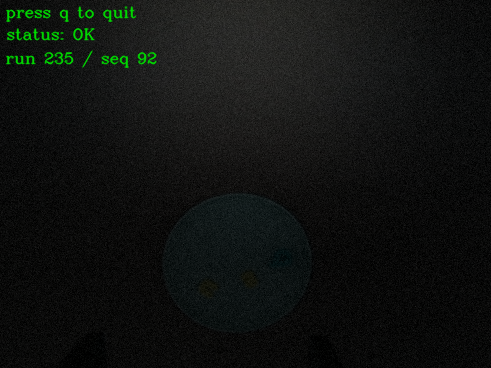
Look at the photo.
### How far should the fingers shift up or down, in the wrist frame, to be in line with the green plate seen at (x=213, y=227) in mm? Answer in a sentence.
In the tool frame, the up-or-down offset from the tool line to the green plate seen at (x=213, y=227) is 9 mm up.

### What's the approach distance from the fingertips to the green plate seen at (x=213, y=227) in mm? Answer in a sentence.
To be level with the green plate seen at (x=213, y=227), the gripper must still advance 307 mm.

